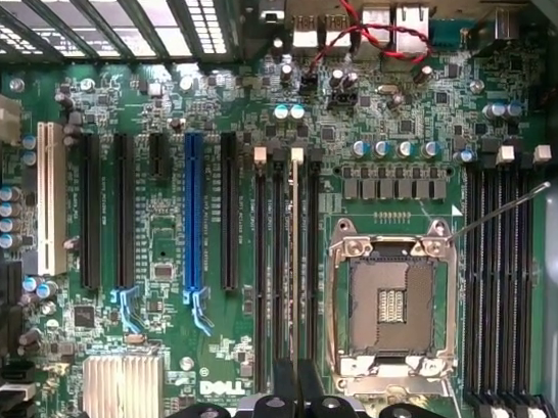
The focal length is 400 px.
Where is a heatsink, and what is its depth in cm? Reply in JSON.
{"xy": [124, 385], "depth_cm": 23.4}
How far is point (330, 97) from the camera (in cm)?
22.9
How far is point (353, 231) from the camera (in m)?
0.238
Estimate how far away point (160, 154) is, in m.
0.231
